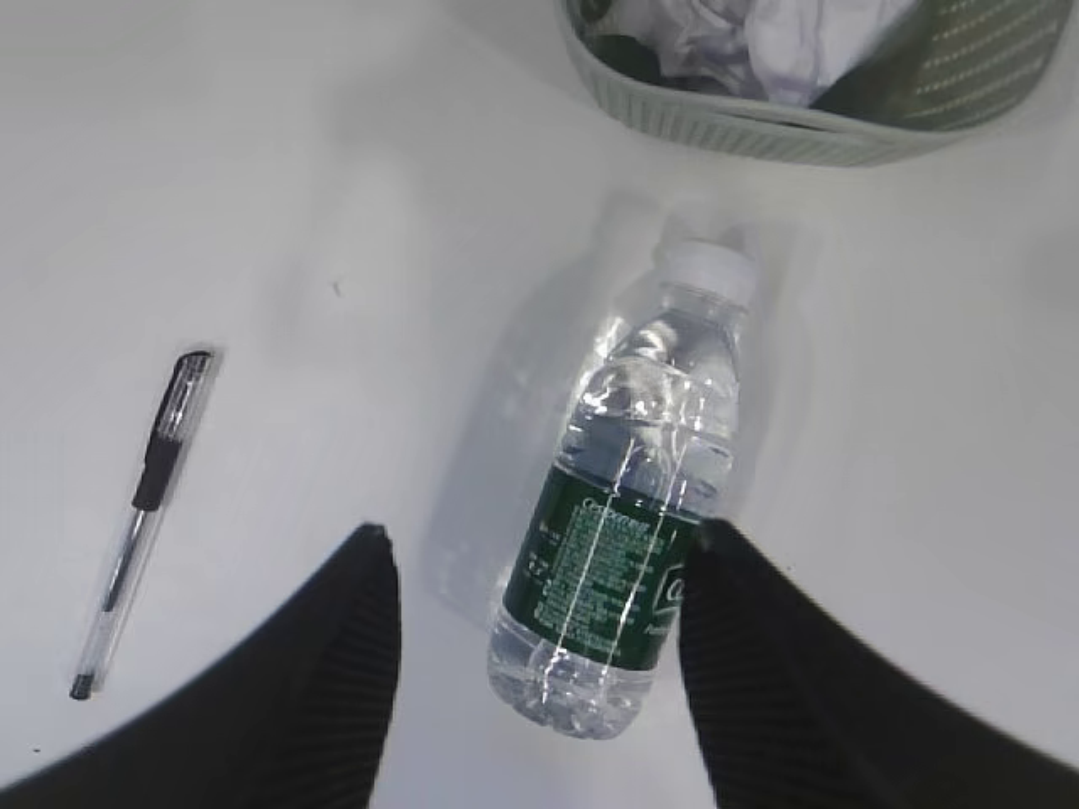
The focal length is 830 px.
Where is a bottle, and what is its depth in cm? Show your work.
Location: (590, 605)
Edge pixels: (548, 724), (724, 248)
Size in pixels = √((724 − 548)² + (724 − 248)²) = 507 px
Actual size ≈ 17.5 cm
Depth = focal length × actual size / size in pixels = 830 × 17.5 / 507 = 28.6 cm
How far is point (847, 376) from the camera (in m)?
0.327
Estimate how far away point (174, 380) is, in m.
0.338
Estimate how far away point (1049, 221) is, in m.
0.322
